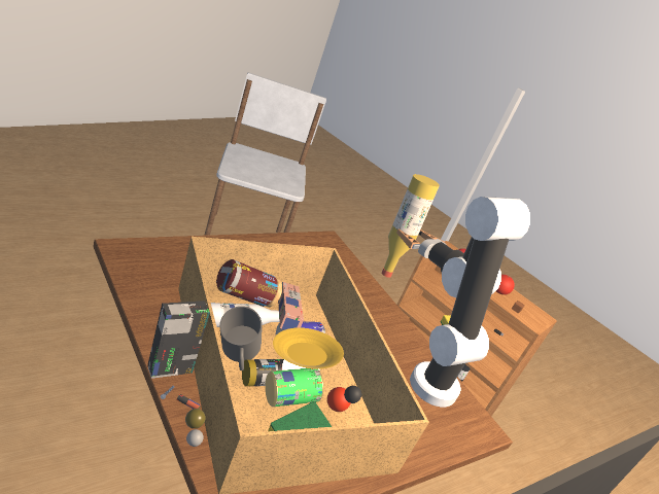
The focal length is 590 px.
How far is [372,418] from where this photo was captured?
1391mm

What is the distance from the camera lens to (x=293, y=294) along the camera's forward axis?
1.538 meters

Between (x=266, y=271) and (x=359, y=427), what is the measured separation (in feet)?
1.967

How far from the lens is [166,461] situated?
6.666 ft

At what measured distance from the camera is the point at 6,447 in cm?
190.0

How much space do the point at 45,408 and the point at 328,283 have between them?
1144 millimetres

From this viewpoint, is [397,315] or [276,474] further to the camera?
[397,315]

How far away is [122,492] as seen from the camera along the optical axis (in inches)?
74.60

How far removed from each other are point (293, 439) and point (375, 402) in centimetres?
34.5

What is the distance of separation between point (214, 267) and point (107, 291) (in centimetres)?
127.5

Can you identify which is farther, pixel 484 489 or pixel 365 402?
pixel 484 489

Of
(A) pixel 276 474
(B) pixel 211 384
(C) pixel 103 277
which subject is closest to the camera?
(A) pixel 276 474

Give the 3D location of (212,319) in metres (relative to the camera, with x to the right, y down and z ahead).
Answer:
(-0.245, 0.153, 1.250)

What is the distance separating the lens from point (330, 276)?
1650 mm

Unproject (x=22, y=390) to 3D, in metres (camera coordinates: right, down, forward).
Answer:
(-1.065, 0.499, 2.084)

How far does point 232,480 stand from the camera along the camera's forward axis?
43.27 inches

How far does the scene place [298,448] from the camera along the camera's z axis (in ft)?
3.628

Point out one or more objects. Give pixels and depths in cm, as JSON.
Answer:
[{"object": "ball", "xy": [337, 399], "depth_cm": 134.4}, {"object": "can", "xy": [293, 387], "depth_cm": 123.4}, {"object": "mug", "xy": [241, 331], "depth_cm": 139.8}]
